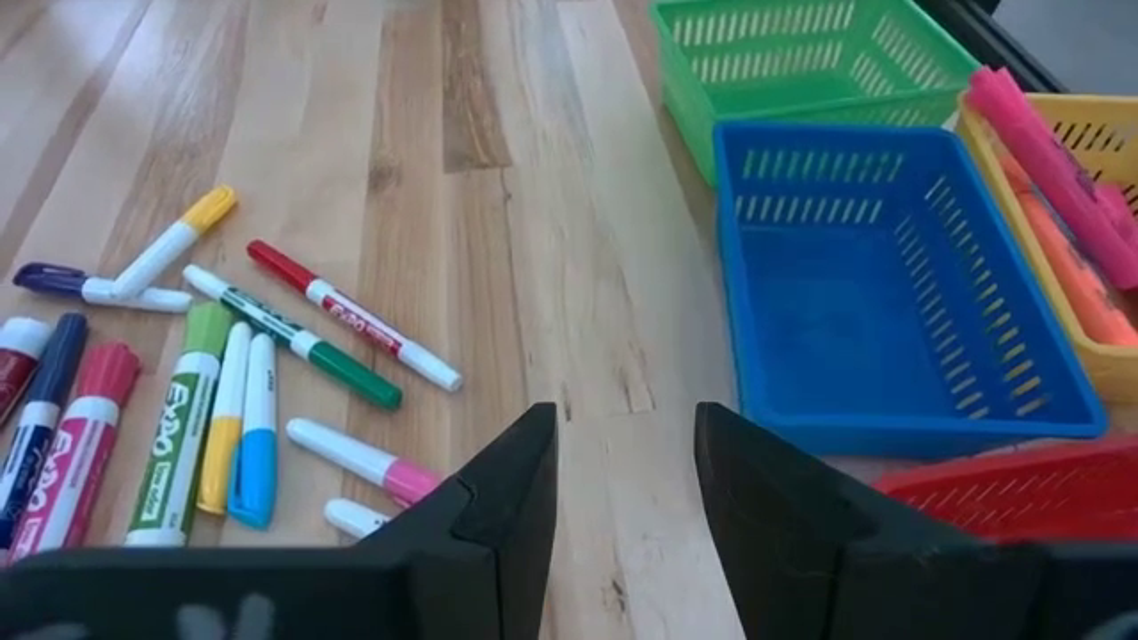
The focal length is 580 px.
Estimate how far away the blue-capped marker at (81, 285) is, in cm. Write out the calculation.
Physical span ≈ 8.4 cm
Edges: (18, 272), (187, 308)
Span in pixels = √((187 - 18)² + (308 - 272)²) = 173 px
Depth = focal length · physical span / span in pixels = 580 · 8.4 / 173 = 28.2 cm
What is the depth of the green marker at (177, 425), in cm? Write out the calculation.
Physical span ≈ 1.8 cm
Edges: (159, 420), (204, 432)
Span in pixels = √((204 - 159)² + (432 - 420)²) = 47 px
Depth = focal length · physical span / span in pixels = 580 · 1.8 / 47 = 22.2 cm
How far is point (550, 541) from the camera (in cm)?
9.3
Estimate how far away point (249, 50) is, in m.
0.404
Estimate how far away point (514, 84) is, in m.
0.380
